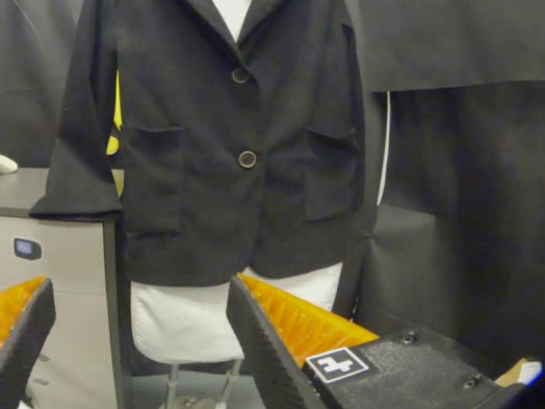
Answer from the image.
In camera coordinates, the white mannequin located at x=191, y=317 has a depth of 519 mm.
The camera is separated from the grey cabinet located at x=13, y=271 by 423 mm.
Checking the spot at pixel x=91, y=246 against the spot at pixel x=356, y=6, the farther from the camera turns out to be the spot at pixel x=356, y=6.
